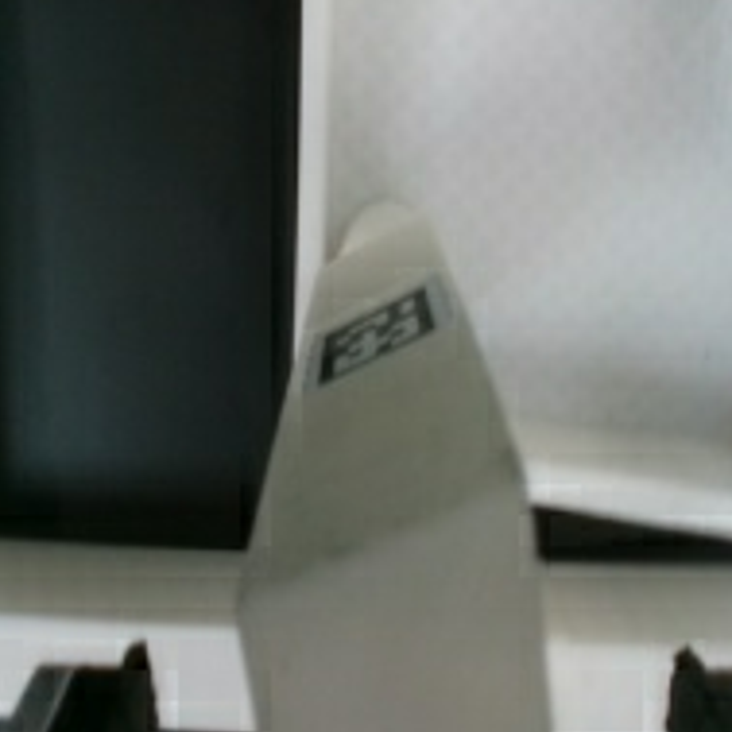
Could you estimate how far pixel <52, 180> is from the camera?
194 millimeters.
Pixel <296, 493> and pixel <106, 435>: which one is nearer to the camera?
Pixel <296, 493>.
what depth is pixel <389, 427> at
78 millimeters.
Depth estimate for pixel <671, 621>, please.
190 millimeters.
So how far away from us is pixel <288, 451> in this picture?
82 millimeters.
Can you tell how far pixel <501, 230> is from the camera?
192 millimeters.
